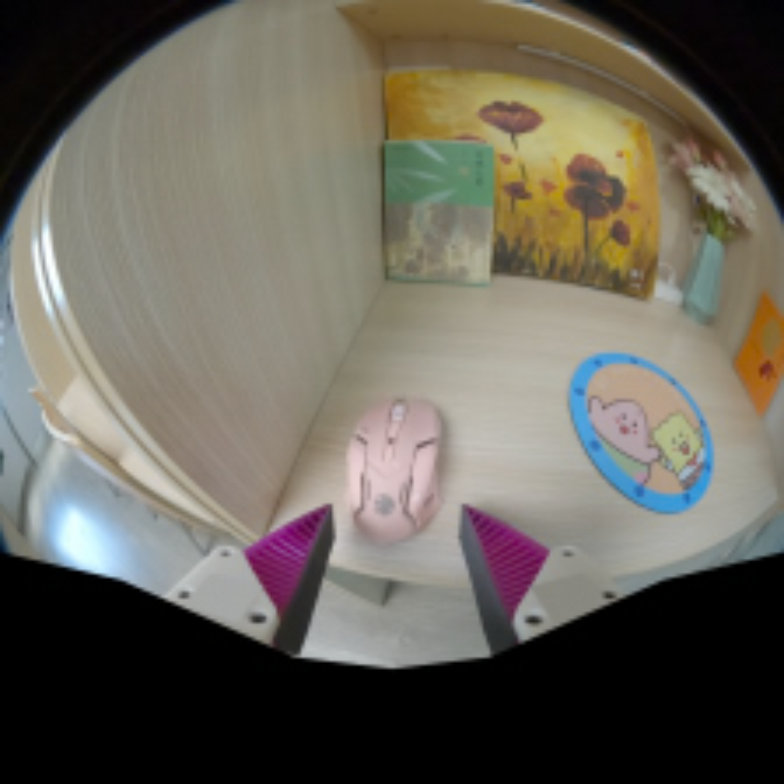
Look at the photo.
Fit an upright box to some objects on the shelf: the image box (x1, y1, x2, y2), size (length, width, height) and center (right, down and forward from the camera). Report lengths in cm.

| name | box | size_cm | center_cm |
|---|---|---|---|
| pink computer mouse | [346, 399, 441, 542] | [10.9, 6.3, 4.0] | [0.2, 5.4, 21.7] |

